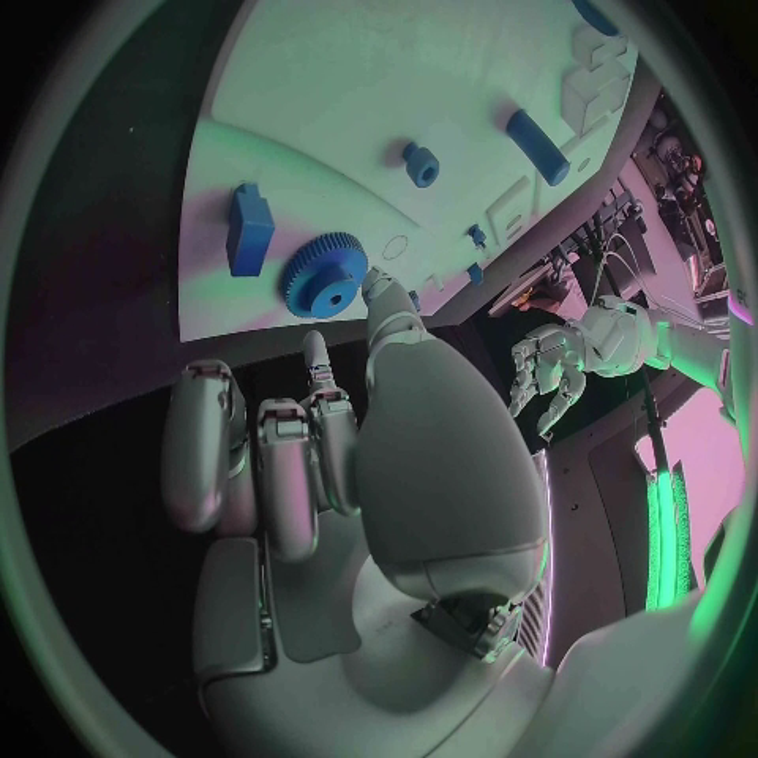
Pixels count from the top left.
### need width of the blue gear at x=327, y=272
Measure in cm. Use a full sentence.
The real-world width of the blue gear at x=327, y=272 is close to 5.7 cm.

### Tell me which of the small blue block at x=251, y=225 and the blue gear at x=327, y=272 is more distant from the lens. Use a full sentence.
Of the small blue block at x=251, y=225 and the blue gear at x=327, y=272, the more remote from the camera is the blue gear.

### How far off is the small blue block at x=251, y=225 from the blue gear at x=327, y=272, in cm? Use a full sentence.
The blue gear at x=327, y=272 and the small blue block at x=251, y=225 are 6.6 cm apart.

